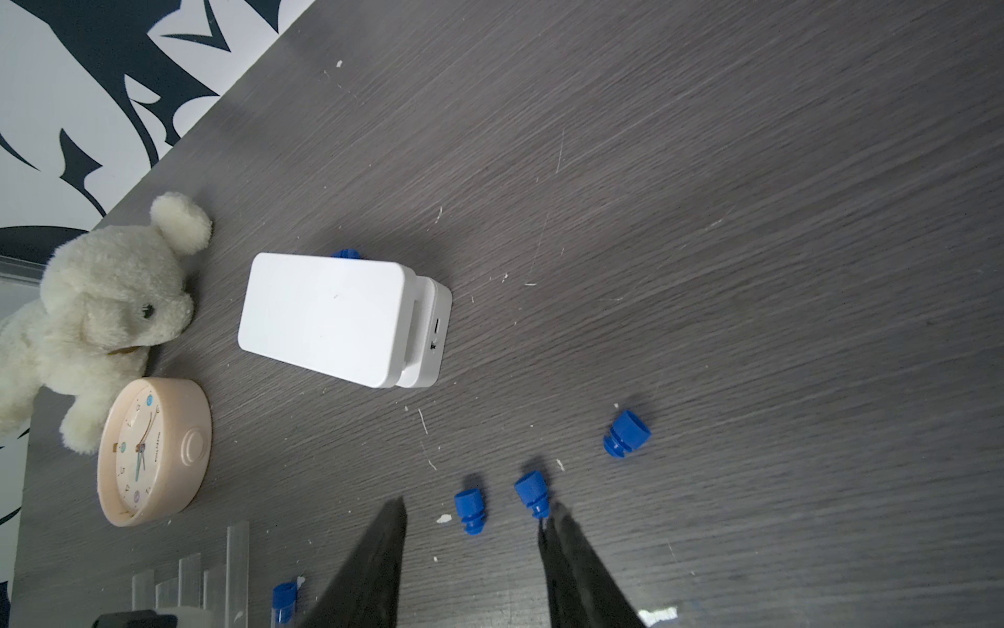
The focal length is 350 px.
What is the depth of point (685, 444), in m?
0.170
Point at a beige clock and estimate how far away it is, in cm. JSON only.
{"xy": [158, 428], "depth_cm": 31.8}
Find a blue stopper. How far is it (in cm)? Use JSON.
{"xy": [629, 433], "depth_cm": 17.3}
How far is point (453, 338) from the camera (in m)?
0.240
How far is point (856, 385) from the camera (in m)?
0.146
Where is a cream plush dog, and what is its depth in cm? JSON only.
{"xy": [113, 306], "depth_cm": 31.1}
